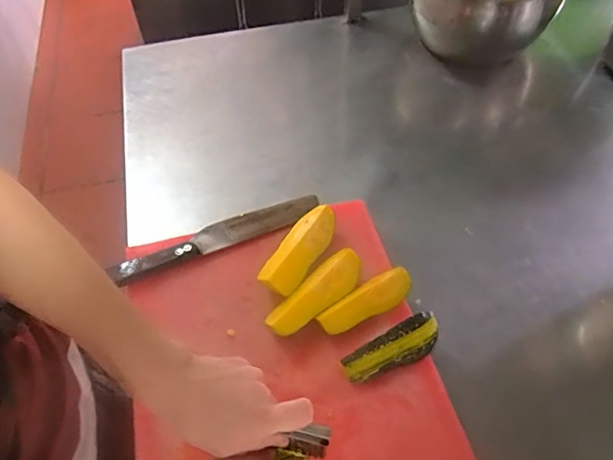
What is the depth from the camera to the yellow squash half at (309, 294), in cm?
63.4
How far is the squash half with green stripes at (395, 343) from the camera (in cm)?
57.5
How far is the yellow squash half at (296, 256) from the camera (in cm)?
65.9
